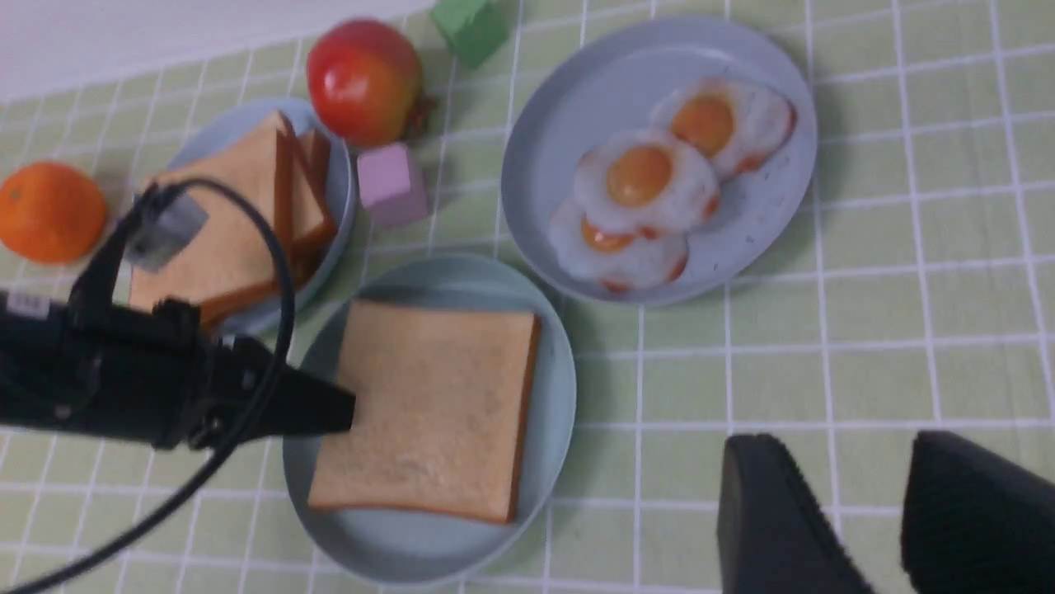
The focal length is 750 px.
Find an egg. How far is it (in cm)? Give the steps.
Pixel: (730, 116)
Edge pixels: (698, 150), (754, 83)
Size in pixels = √((754 − 698)² + (150 − 83)²) = 87 px
Real size ≈ 5.2 cm
Distance = focal length × real size ÷ size in pixels = 750 × 5.2 ÷ 87 = 44.8 cm
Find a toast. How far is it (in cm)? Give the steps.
Pixel: (438, 364)
Edge pixels: (411, 509), (437, 310)
Size in pixels = √((437 − 411)² + (509 − 310)²) = 201 px
Real size ≈ 11.5 cm
Distance = focal length × real size ÷ size in pixels = 750 × 11.5 ÷ 201 = 42.9 cm
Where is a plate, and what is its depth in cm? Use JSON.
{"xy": [595, 100], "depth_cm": 48.1}
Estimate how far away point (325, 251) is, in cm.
50.0
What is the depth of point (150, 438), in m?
0.354
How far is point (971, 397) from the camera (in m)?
0.352
